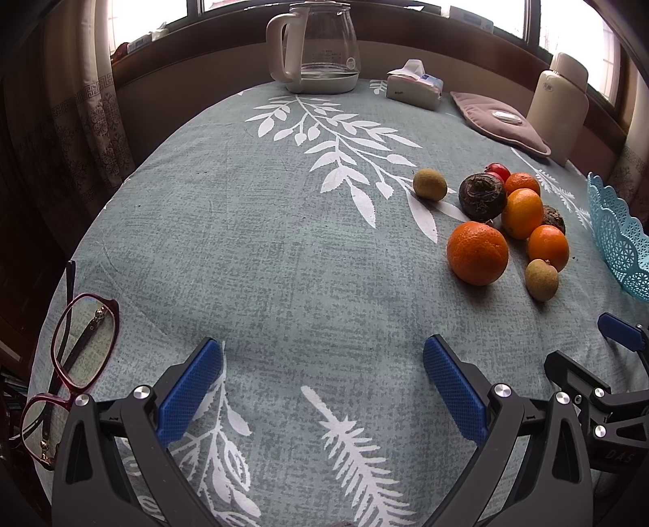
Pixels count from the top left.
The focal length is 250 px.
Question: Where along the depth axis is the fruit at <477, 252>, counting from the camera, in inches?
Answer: 4.5

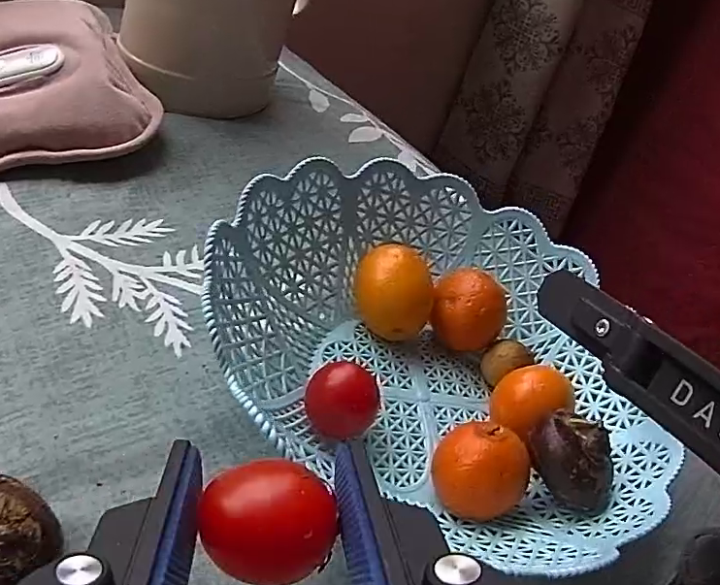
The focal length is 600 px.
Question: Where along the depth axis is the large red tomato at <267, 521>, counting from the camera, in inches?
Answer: 4.0

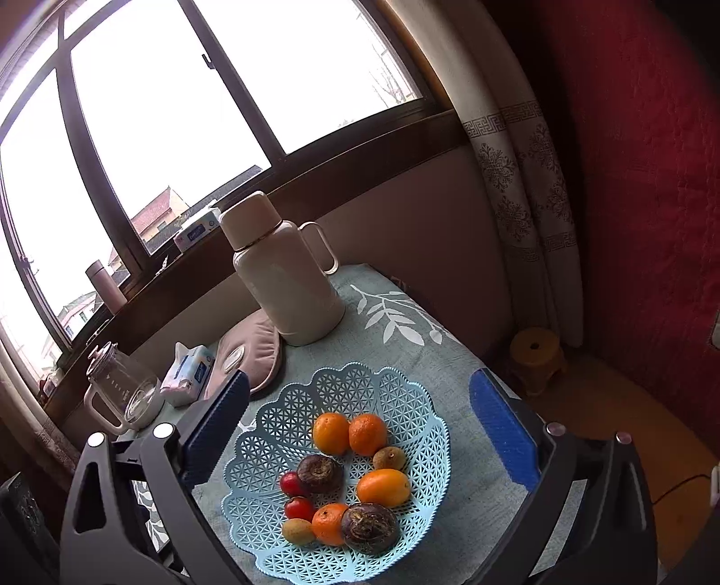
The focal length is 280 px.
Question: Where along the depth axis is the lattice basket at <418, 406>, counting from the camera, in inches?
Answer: 8.6

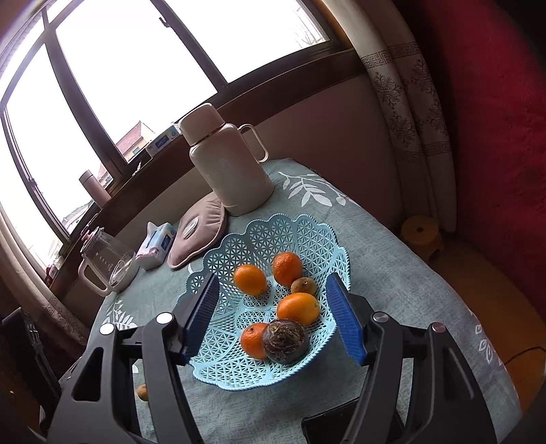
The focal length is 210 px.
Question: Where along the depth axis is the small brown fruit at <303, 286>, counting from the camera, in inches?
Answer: 8.4

